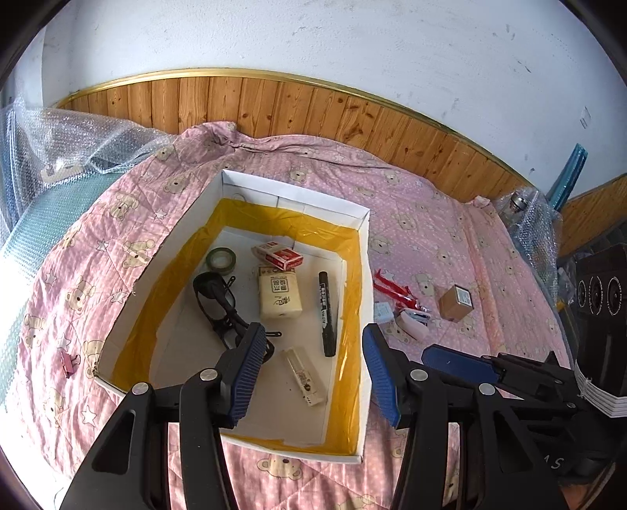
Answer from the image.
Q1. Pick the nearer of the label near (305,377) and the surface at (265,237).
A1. The label near (305,377).

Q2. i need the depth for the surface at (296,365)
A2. About 28.1 centimetres.

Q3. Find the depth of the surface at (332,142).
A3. About 60.7 centimetres.

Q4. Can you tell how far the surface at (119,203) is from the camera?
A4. About 33.6 centimetres.

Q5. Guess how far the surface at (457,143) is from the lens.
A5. About 58.8 centimetres.

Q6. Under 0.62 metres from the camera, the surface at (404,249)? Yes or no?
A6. Yes.

